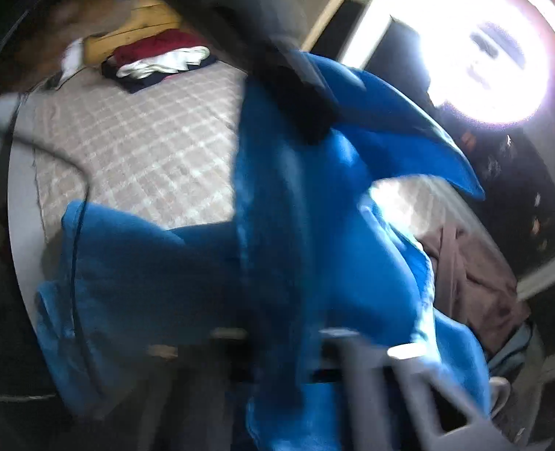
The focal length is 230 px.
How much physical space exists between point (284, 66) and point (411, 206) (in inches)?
17.76

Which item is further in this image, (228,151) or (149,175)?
(228,151)

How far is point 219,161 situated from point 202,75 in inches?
13.81

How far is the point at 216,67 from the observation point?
51.9 cm

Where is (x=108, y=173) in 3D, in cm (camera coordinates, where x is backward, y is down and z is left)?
(-25.5, -7.7, 24.8)

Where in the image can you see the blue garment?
(302, 244)

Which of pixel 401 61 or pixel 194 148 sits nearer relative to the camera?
pixel 194 148

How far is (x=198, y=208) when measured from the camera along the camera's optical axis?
0.272 meters

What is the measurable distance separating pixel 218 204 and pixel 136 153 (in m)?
0.167

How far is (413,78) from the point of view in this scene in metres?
0.411

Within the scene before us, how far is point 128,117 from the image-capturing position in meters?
0.324

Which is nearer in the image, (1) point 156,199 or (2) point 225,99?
(1) point 156,199

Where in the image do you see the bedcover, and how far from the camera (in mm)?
(137, 141), 300 mm

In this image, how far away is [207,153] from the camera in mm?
326

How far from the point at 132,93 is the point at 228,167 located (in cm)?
33.7

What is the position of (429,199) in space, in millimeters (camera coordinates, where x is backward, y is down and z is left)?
(-468, -67, -380)

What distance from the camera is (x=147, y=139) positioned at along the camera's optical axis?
30.9 centimetres

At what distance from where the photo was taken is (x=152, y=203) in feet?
0.839

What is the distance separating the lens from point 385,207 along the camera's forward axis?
386 millimetres
